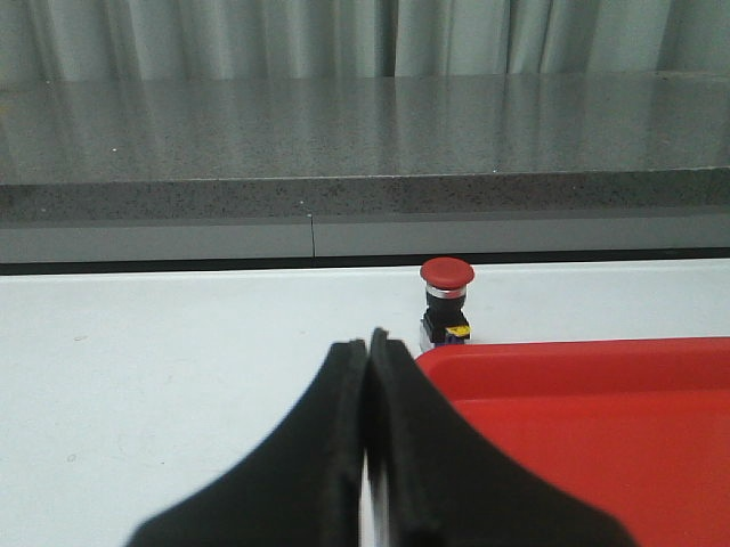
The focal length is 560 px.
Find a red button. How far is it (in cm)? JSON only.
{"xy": [445, 272], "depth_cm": 39.0}
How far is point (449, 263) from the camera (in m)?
0.40
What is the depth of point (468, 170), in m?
0.53
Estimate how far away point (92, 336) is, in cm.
46.3
